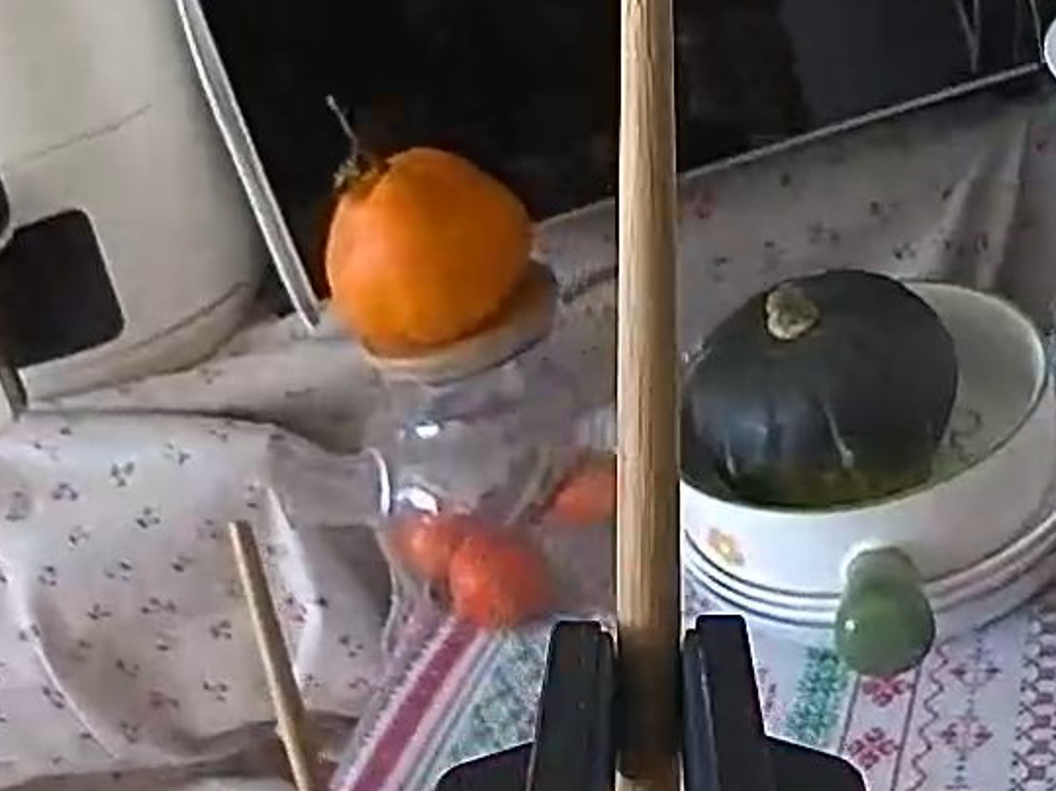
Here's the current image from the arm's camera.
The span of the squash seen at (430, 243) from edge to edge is 7.8 cm.
